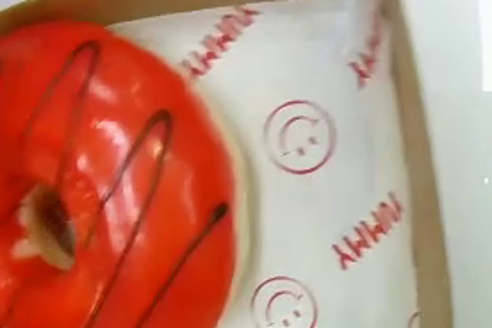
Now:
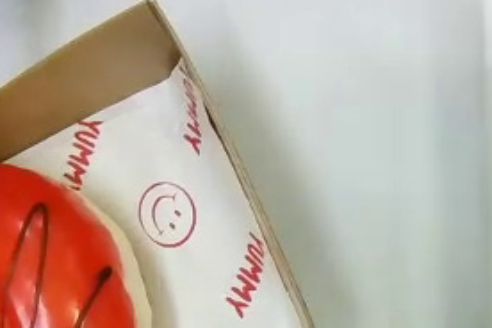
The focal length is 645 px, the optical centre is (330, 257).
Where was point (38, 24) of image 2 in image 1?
out of view
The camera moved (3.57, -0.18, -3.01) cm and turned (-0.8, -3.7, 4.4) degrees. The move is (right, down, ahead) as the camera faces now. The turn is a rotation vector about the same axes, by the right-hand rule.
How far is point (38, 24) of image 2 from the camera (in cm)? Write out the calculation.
In image 1: out of view, so can't triangulate
Depth by eye ≈ 18.8 cm
